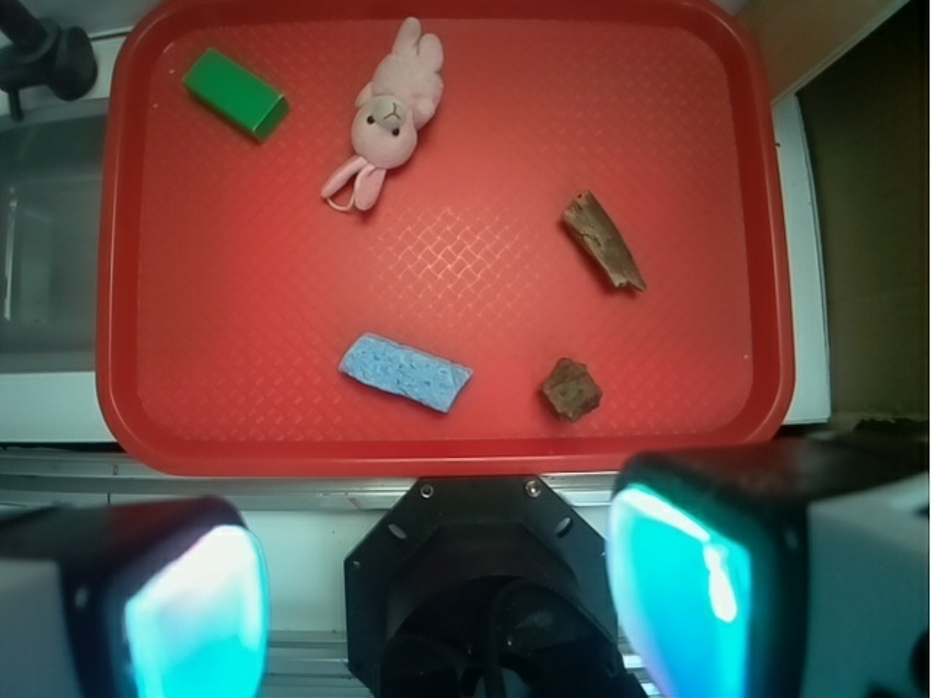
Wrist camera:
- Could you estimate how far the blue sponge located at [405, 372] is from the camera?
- 27.0cm
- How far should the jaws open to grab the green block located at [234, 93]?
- 3.1cm
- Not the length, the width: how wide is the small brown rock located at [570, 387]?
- 3.0cm
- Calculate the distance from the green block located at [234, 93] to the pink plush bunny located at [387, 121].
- 9.6cm
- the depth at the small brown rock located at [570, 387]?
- 27.0cm
